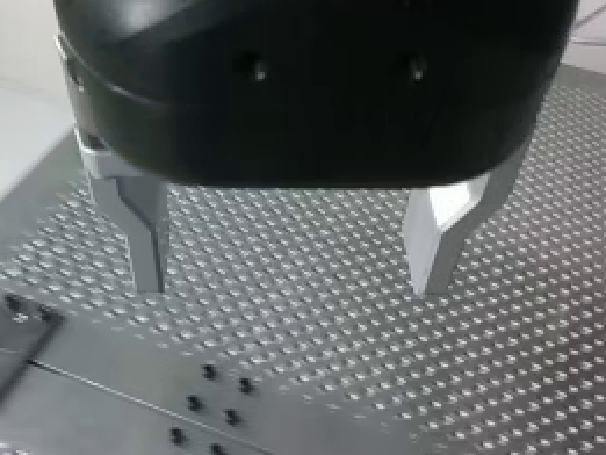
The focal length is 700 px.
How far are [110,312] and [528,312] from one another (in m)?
0.36

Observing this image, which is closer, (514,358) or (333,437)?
(333,437)

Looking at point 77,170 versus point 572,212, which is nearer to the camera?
point 77,170

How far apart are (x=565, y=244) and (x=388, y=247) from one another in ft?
0.59

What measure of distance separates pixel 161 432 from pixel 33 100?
175.3 cm

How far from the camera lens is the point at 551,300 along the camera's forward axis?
0.65 m

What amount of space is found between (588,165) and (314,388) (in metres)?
0.46

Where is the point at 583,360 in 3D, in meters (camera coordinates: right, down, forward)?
(0.230, 0.110, 0.605)

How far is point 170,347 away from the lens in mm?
548

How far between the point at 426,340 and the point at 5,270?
0.36m

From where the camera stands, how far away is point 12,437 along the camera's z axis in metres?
0.47

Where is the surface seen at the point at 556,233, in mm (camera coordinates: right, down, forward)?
(249, 6, 726)

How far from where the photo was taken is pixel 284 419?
20.35 inches

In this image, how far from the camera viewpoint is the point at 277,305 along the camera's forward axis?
599 millimetres

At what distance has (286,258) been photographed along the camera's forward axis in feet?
2.11

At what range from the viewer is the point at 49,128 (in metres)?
1.93

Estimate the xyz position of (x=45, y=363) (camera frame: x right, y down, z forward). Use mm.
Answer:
(-194, 103, 518)

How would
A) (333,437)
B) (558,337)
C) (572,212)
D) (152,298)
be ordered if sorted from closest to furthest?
(333,437) → (152,298) → (558,337) → (572,212)

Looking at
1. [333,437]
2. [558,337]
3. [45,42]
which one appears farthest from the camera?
[45,42]

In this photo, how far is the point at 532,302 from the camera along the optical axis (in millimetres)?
647

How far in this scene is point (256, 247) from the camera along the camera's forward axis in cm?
64.7

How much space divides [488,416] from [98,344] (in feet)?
0.99

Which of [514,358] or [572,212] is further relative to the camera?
[572,212]
